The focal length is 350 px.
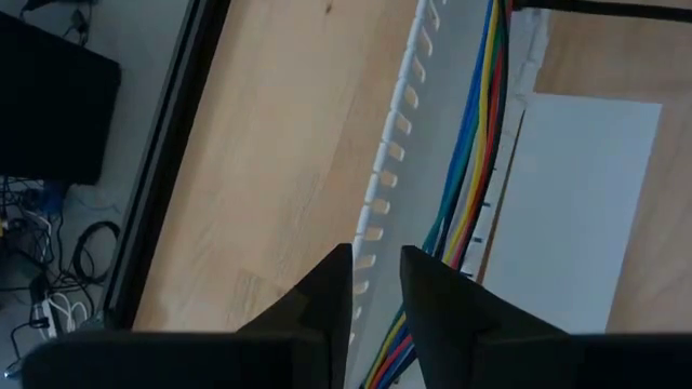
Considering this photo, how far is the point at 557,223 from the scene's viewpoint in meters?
0.15

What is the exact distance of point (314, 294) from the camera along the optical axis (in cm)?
7.0

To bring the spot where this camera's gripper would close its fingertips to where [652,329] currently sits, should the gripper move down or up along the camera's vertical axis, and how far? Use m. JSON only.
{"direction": "down", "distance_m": 0.035}

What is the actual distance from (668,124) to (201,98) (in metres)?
0.28

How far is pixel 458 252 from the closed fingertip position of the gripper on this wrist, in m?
0.07

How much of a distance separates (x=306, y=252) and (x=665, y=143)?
0.18m

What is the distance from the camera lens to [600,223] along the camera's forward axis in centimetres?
14.9

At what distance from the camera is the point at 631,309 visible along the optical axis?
145 millimetres

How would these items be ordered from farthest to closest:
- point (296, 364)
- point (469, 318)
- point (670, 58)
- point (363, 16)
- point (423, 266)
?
point (363, 16)
point (670, 58)
point (423, 266)
point (469, 318)
point (296, 364)

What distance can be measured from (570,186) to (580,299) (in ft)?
0.16

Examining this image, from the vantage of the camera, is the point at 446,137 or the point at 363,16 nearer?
the point at 446,137

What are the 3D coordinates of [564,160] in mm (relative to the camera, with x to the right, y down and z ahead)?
(98, -17, 157)

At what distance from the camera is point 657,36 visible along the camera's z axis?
151mm

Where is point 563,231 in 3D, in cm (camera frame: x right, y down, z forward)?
(9.5, 1.5, 15.4)

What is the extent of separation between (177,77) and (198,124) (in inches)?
1.43

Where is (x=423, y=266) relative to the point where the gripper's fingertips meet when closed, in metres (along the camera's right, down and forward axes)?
(0.009, -0.002, -0.022)

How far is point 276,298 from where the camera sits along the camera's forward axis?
220 millimetres

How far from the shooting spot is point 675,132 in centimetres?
14.5

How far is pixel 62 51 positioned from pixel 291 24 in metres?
1.77

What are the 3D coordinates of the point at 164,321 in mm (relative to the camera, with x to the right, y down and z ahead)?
(-137, 93, 259)

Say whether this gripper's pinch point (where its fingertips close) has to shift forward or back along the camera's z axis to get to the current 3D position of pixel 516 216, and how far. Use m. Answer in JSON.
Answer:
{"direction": "forward", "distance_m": 0.053}

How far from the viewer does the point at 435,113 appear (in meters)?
0.18

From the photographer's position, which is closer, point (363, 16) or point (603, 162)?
point (603, 162)

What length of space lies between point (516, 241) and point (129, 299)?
27.7 cm

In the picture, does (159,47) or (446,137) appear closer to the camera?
(446,137)

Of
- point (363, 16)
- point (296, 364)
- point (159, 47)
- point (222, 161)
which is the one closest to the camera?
point (296, 364)

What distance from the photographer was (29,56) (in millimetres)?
1379
